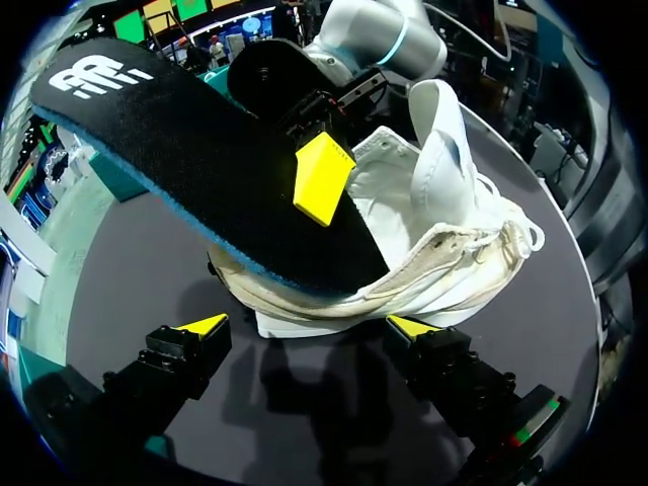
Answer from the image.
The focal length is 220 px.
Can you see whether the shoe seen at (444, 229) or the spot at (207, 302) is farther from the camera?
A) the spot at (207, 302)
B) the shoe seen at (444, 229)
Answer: A
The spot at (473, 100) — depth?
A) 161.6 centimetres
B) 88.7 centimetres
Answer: A
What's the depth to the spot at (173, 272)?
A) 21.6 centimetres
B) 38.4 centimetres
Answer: A
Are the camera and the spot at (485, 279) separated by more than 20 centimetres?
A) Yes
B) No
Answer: B
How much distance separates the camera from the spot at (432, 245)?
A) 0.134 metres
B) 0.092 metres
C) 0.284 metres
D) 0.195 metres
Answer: B
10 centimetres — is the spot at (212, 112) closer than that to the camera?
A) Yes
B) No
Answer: A
